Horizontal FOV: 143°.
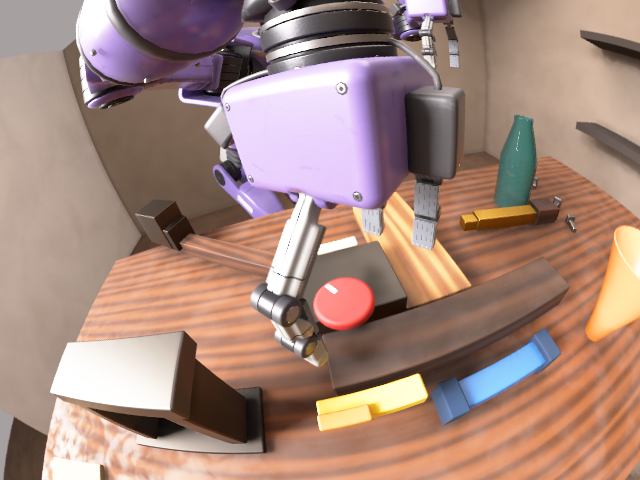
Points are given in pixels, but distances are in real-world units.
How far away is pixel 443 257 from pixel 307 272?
0.728 feet

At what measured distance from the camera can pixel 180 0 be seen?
7.7 cm

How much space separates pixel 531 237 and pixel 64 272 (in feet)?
7.79

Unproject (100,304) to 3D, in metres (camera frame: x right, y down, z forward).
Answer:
(-0.441, 0.130, 0.369)

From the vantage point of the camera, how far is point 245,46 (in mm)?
524

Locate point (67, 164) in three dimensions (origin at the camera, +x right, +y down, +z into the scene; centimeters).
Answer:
(-207.7, -62.1, 130.2)

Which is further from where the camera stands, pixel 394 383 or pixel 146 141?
pixel 146 141

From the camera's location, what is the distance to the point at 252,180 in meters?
0.12

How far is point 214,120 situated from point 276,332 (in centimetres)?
13.6

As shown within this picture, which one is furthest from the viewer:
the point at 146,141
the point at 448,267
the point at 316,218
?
the point at 146,141

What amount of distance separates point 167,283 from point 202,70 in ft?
1.38

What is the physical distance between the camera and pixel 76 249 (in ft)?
4.45

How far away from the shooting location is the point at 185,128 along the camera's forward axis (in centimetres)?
180.9

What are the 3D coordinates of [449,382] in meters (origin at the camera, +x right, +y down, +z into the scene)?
(0.104, 0.115, 0.166)

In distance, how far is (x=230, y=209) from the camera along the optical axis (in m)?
2.28

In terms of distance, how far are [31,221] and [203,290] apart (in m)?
1.87

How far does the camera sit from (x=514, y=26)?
3.836ft

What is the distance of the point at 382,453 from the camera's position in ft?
0.52

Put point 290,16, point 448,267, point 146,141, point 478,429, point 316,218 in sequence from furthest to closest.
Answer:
point 146,141
point 448,267
point 478,429
point 316,218
point 290,16

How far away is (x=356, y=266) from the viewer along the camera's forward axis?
269mm

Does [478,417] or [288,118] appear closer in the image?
[288,118]

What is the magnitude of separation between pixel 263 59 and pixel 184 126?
1.63 metres

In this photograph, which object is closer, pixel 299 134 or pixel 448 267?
pixel 299 134
